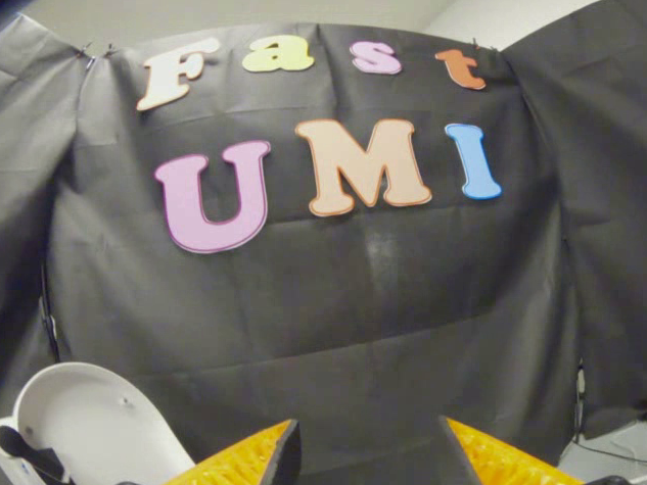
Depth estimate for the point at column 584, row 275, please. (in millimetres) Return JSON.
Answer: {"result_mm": 803}
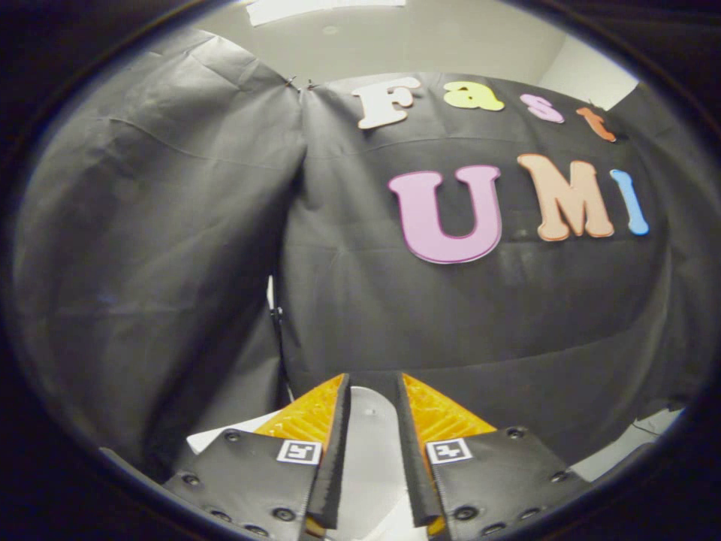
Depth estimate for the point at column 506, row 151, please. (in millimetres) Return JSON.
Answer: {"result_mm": 555}
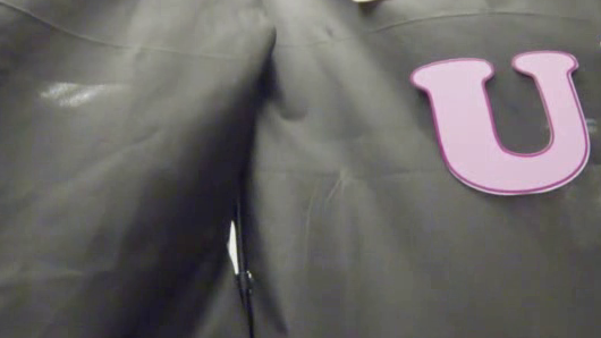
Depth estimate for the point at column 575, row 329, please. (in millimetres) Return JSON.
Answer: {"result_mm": 397}
